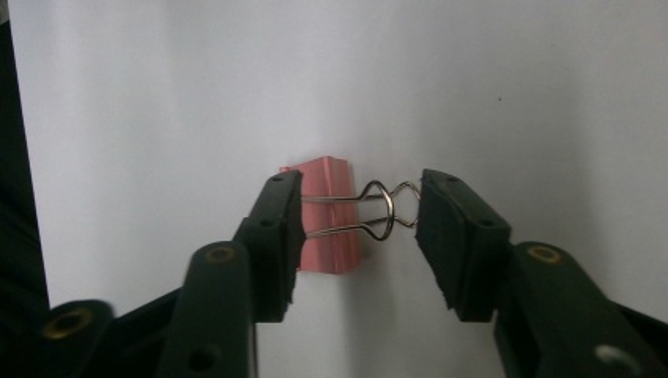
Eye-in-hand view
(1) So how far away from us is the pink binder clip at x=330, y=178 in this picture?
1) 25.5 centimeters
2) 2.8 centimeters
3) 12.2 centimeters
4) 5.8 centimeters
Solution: 3
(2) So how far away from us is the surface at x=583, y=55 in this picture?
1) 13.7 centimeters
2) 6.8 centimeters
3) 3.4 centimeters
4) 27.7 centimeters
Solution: 1
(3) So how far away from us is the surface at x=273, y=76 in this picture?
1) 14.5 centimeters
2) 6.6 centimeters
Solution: 1
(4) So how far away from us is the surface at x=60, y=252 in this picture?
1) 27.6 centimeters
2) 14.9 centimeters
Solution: 2
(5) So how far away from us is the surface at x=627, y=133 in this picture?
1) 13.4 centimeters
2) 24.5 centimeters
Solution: 1
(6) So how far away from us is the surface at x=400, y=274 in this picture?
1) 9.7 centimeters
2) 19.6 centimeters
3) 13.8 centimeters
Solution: 3
